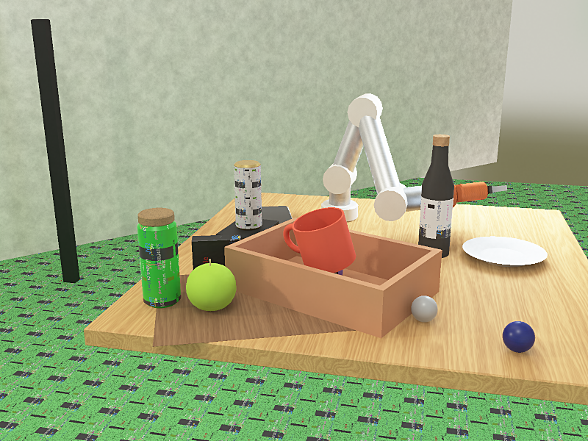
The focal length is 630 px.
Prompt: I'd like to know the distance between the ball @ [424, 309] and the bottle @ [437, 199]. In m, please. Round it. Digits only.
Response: 0.30

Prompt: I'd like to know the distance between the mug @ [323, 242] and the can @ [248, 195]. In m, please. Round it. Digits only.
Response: 0.31

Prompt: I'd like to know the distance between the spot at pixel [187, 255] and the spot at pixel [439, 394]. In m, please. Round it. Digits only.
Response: 1.48

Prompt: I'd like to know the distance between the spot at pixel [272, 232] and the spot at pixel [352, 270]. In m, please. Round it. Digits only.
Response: 0.16

